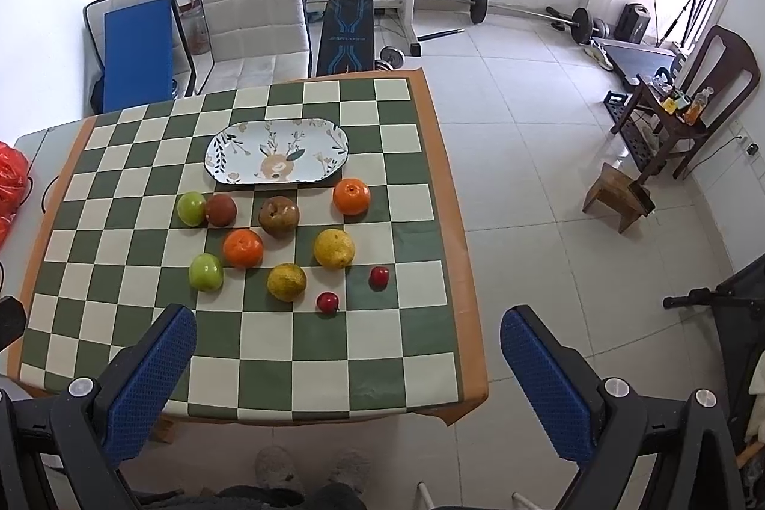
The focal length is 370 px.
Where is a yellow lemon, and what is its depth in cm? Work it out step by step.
Location: (335, 250)
Opposite edges: (313, 249), (354, 249)
Span in pixels = 354 - 313 = 41 px
True span: about 6.1 cm
Depth = focal length * true span / span in pixels = 370 * 6.1 / 41 = 55.0 cm
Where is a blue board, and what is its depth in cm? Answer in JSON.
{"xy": [140, 30], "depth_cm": 110.8}
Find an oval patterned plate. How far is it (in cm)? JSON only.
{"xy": [274, 150], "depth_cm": 69.7}
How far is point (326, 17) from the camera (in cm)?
193.9
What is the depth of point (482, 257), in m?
1.337
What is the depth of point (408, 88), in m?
0.796
